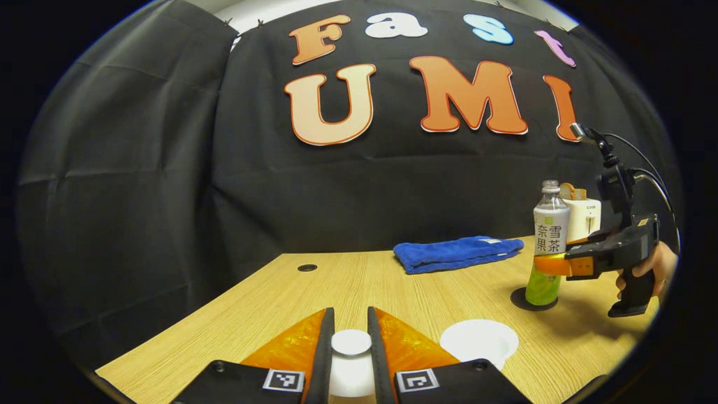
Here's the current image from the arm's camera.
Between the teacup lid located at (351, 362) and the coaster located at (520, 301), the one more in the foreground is the teacup lid.
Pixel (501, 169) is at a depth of 623 mm.
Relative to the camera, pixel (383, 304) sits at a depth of 384 mm.
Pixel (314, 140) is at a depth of 725 mm.
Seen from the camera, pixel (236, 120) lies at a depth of 719 mm.
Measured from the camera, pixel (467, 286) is 412 mm away.
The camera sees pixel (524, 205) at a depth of 625 mm.
